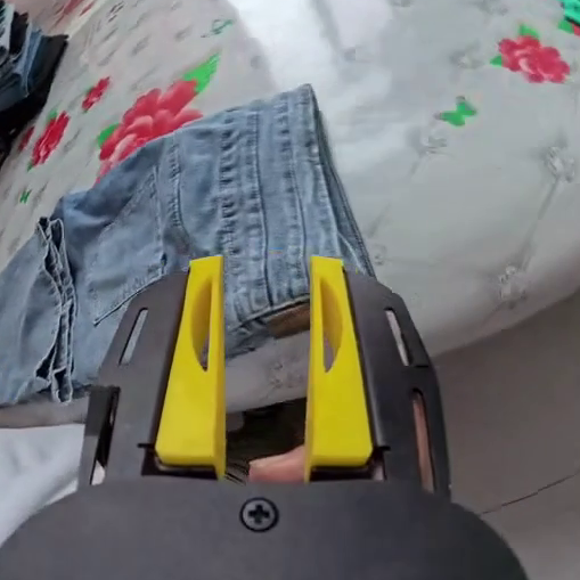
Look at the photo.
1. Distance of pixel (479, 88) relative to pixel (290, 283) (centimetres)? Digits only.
28.4
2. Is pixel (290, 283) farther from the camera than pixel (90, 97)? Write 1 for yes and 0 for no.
0
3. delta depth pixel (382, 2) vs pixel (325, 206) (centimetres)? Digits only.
8.2
